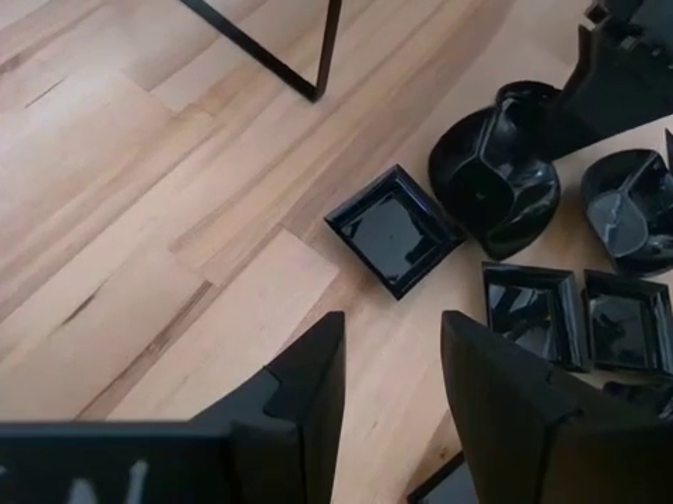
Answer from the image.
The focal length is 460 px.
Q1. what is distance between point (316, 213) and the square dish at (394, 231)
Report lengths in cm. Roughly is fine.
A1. 5 cm

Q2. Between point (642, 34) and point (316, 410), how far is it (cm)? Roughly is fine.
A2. 24 cm

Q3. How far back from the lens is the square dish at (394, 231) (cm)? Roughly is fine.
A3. 27 cm

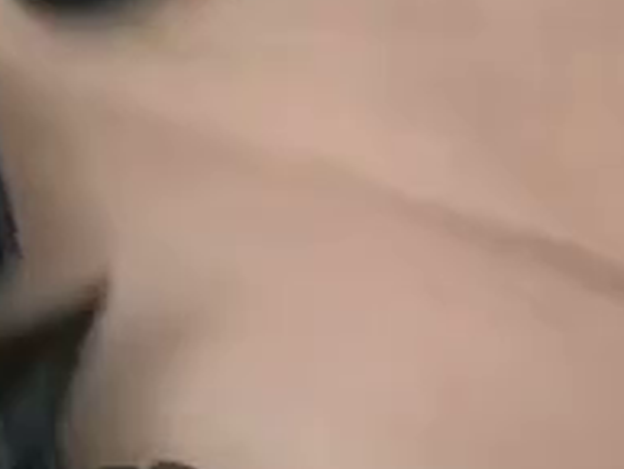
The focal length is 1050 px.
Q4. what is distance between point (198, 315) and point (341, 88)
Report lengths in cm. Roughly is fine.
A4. 5 cm

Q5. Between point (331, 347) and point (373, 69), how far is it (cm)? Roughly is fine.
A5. 5 cm

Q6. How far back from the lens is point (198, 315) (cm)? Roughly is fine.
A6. 21 cm

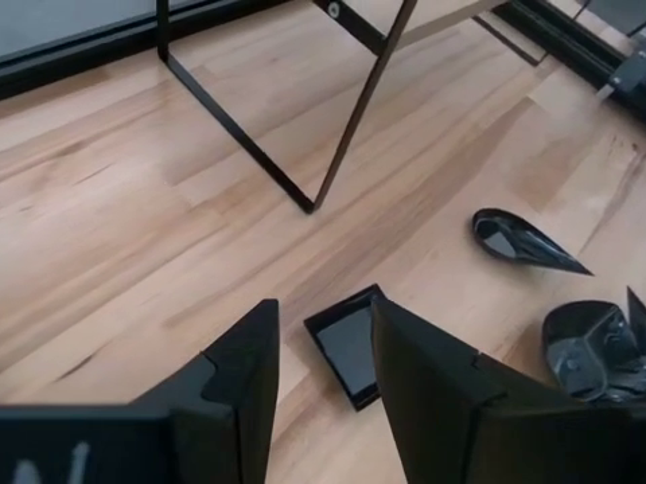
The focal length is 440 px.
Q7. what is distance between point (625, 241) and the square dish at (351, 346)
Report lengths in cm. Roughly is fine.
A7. 31 cm

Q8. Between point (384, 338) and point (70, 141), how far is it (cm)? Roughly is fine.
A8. 30 cm

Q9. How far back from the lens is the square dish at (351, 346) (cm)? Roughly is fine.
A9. 28 cm

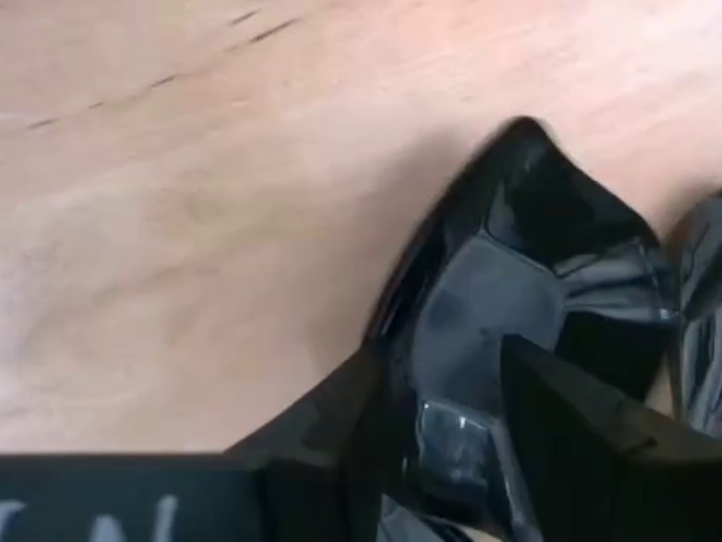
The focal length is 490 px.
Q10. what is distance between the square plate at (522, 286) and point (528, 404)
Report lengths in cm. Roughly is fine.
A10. 3 cm

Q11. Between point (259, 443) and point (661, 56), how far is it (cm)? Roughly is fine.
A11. 15 cm

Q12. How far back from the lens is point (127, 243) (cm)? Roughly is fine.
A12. 11 cm

